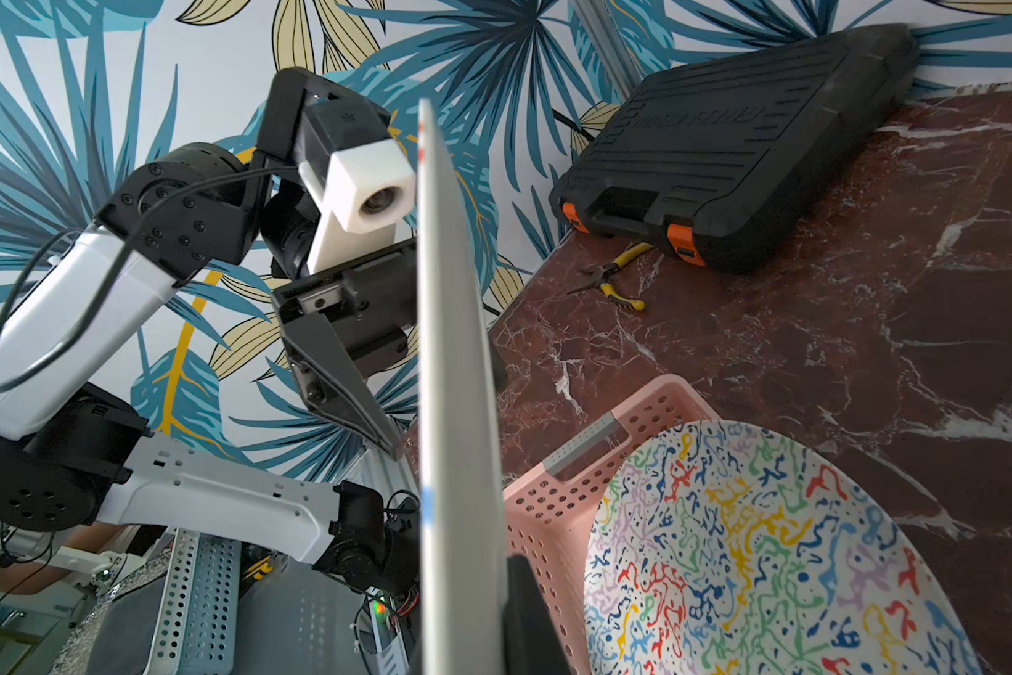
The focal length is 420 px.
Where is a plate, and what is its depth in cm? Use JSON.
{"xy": [768, 601], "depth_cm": 25.1}
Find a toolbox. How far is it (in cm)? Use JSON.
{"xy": [715, 157], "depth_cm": 48.2}
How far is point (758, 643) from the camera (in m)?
0.250
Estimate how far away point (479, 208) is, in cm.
74.6
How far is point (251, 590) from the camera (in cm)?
77.8
